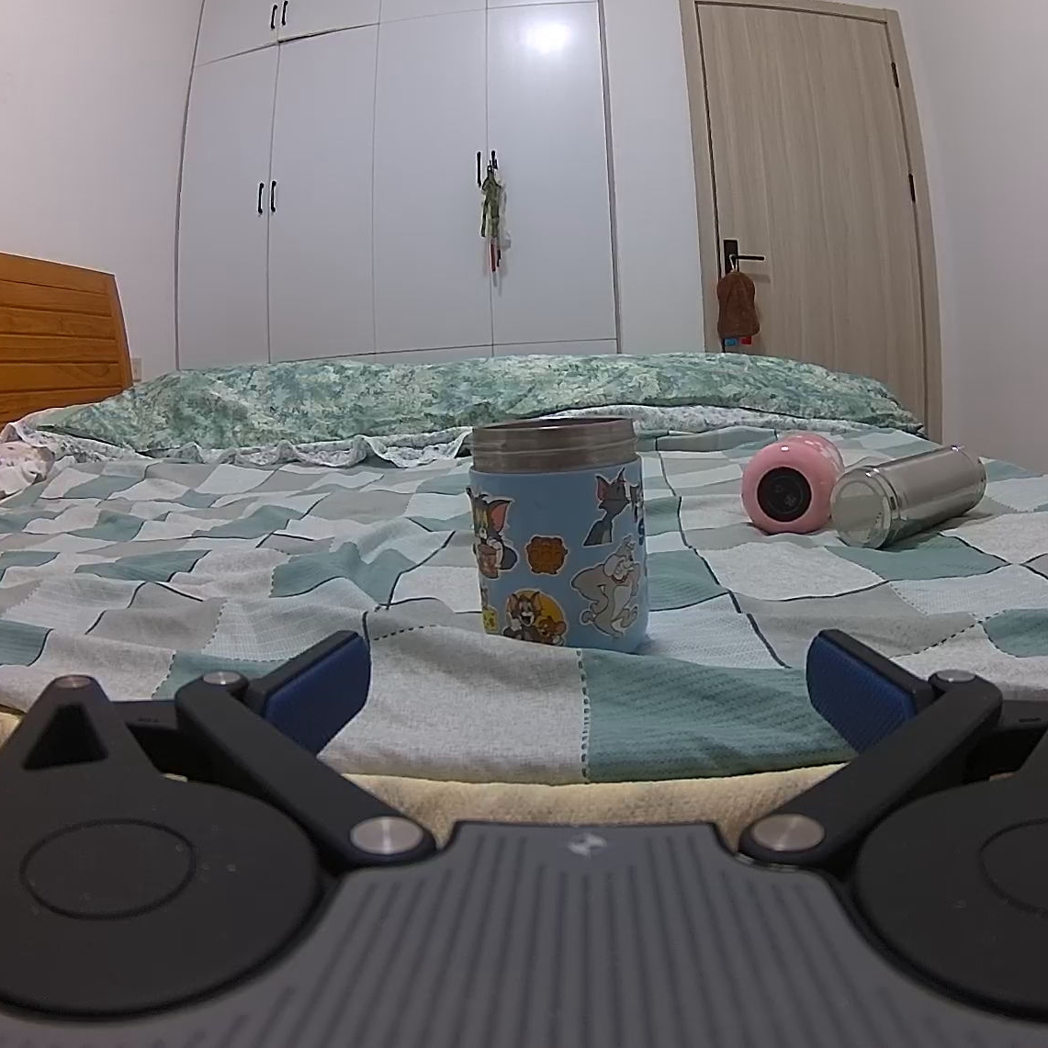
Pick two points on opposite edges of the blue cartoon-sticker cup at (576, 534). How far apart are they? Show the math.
Real size ~ 7.7 cm
Edge pixels: (474, 541), (643, 531)
Apparent size = sqrt((643 - 474)**2 + (541 - 531)**2) = 169 px
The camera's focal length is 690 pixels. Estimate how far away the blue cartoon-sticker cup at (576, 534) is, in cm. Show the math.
Distance from the camera = focal length * real size / apparent size = 690 * 7.7 / 169 = 31.4 cm
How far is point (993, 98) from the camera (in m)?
1.790
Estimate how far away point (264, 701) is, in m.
0.098
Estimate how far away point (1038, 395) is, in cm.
182.6
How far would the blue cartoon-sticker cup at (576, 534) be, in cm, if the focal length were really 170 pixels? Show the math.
Distance from the camera = focal length * real size / apparent size = 170 * 7.7 / 169 = 7.7 cm
